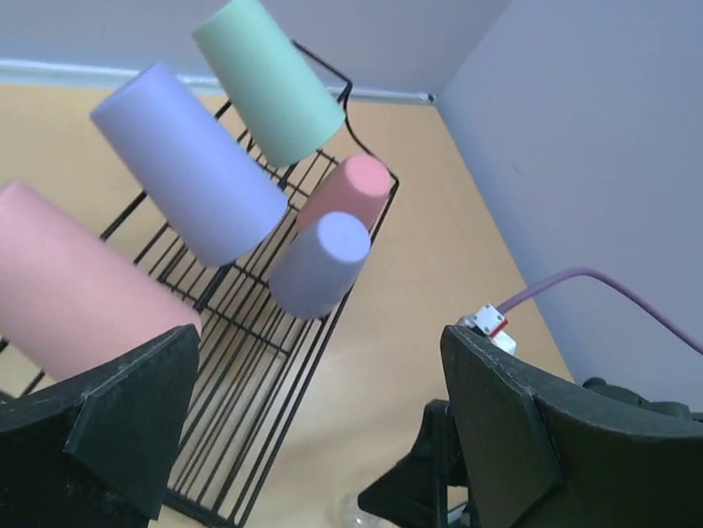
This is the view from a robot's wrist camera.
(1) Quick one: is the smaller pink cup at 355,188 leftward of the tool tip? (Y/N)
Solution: N
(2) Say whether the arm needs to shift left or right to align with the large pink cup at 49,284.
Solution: left
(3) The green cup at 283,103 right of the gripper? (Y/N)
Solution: N
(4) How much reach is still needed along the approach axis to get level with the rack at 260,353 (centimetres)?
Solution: 21.5
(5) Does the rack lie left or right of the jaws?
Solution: left
